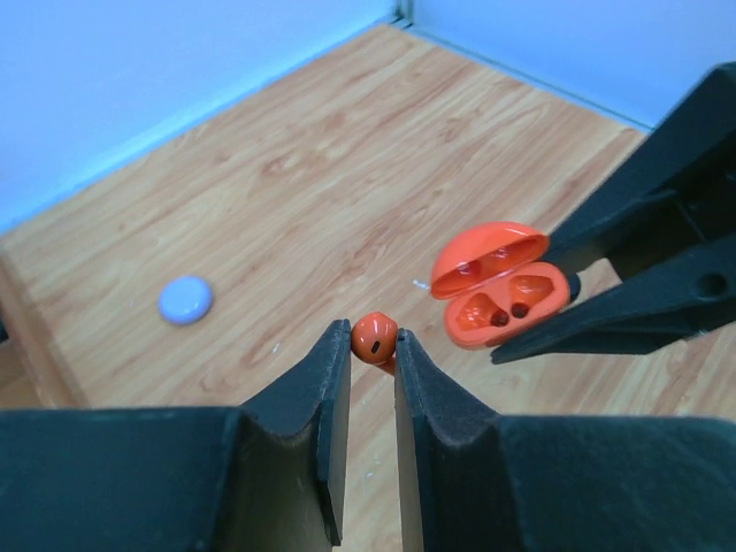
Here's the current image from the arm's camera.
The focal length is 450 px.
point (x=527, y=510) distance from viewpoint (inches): 1.2
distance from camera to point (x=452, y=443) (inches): 1.7
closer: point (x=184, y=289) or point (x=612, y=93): point (x=184, y=289)
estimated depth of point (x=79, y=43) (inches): 19.5
